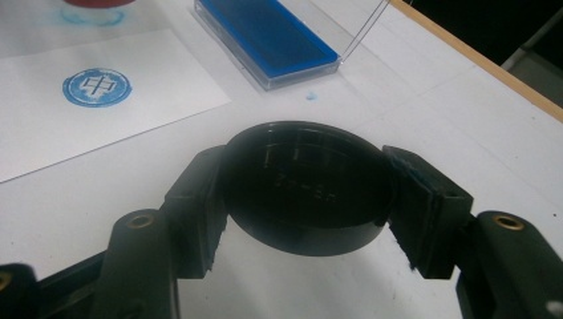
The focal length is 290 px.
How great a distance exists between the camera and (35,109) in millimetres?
183

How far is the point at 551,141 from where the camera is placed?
305 mm

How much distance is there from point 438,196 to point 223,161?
5.5cm

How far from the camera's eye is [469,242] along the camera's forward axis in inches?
2.46

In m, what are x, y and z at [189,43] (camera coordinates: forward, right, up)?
(0.261, -0.083, 0.105)

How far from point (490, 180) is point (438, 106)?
8.9 centimetres

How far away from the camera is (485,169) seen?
251 millimetres

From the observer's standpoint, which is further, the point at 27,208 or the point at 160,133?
the point at 160,133

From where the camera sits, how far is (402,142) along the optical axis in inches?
9.76

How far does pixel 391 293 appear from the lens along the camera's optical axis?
0.164 meters

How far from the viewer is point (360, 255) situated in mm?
174

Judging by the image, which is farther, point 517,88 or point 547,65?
point 547,65

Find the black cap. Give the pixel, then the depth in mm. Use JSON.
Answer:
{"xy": [308, 185], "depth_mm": 87}

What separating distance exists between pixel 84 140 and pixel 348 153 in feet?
0.545

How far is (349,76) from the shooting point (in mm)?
290

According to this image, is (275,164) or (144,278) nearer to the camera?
(144,278)

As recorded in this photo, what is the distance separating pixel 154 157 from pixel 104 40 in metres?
0.130

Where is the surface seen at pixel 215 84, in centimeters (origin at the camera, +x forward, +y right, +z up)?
(23.7, -5.3, 6.1)
